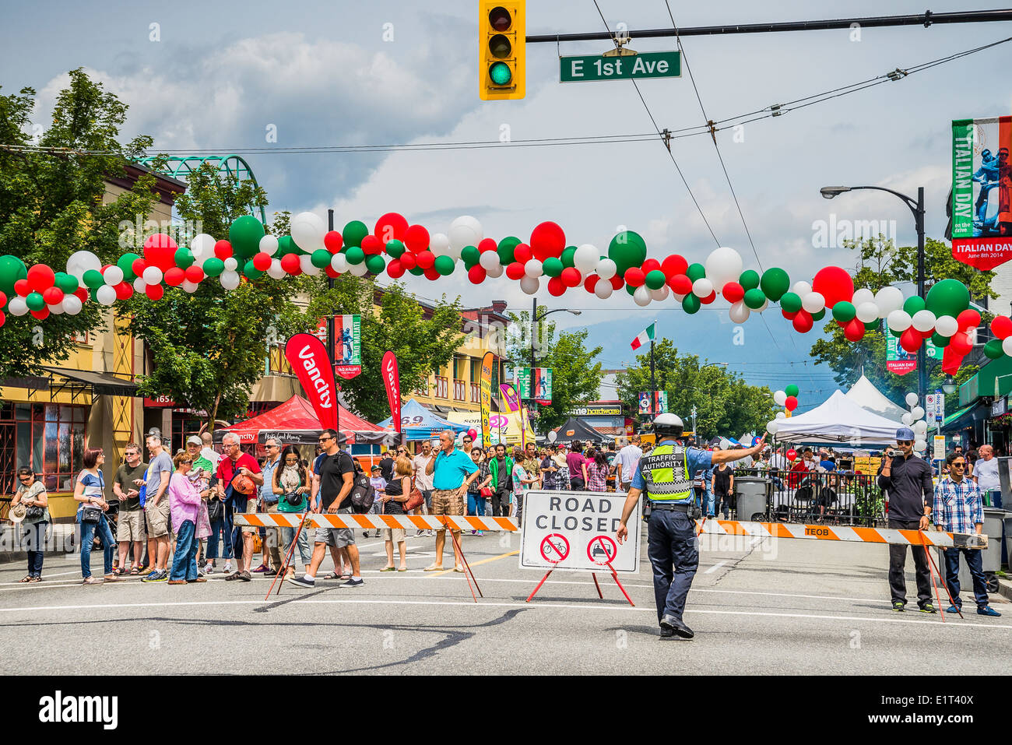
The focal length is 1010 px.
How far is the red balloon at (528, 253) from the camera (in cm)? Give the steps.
Edge pixels: (518, 244), (540, 261)
Real size ≈ 30.8 cm
Size in the image = sqrt((540 - 518)^2 + (261 - 244)^2) = 28 px
Distance = focal length * real size / size in the image = 1010 * 30.8 / 28 = 1111.0 cm
